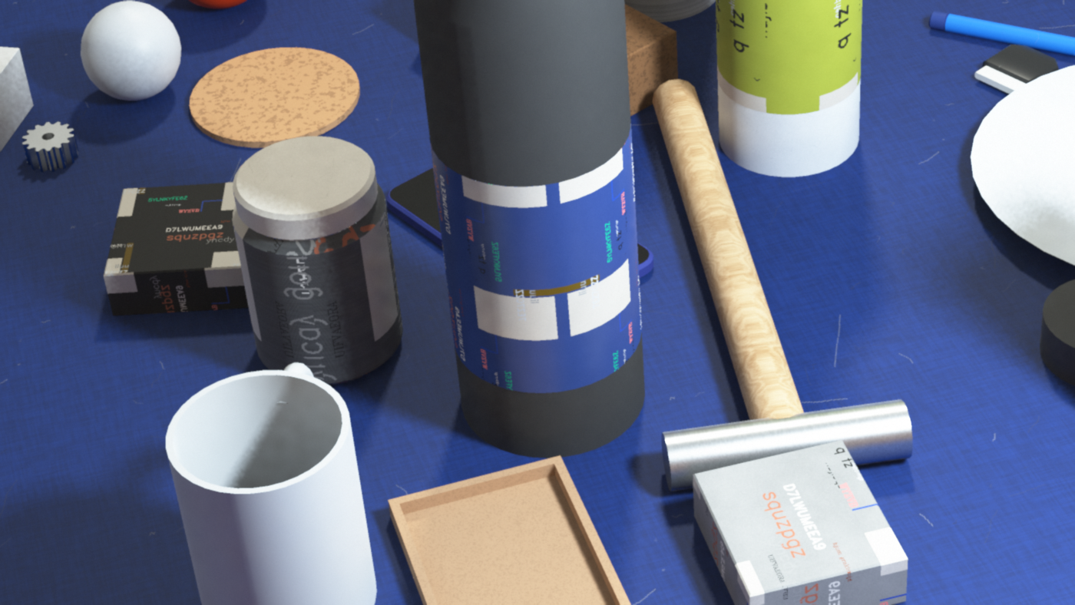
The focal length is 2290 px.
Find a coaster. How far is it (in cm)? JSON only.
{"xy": [274, 97], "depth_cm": 131.1}
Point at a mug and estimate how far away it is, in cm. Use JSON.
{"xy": [279, 523], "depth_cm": 92.5}
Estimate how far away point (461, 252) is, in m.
1.01
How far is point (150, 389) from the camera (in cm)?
112.1
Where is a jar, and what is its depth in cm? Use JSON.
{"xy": [317, 258], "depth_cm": 105.9}
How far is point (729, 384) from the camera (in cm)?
109.5
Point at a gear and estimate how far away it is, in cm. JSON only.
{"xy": [50, 147], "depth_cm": 126.8}
